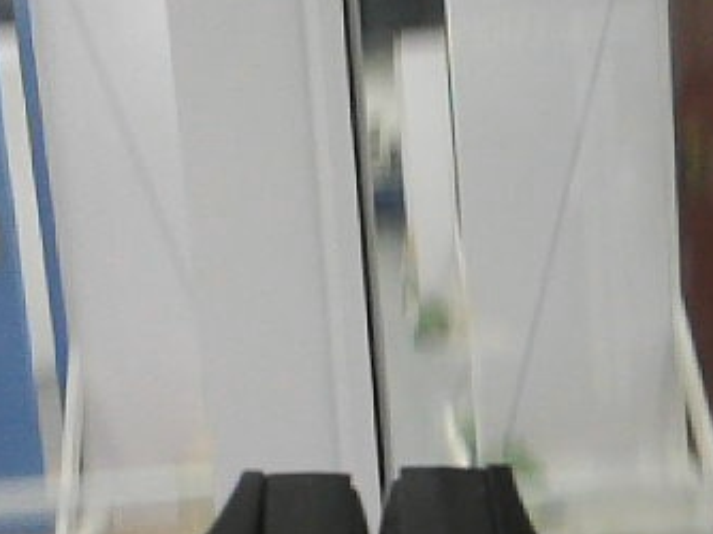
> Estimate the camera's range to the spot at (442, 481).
Its depth is about 10.4 centimeters.
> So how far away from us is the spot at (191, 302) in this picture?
I'd say 45.9 centimeters.
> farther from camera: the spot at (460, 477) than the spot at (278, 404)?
no
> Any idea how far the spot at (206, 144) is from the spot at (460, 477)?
Looks like 34.7 centimeters.
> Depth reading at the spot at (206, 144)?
Its depth is about 43.9 centimeters.
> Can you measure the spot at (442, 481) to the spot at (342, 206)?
Estimated: 34.7 centimeters.
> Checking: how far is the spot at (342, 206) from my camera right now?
Depth: 44.7 centimeters.
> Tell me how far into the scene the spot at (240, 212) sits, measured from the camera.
44.1 centimeters.
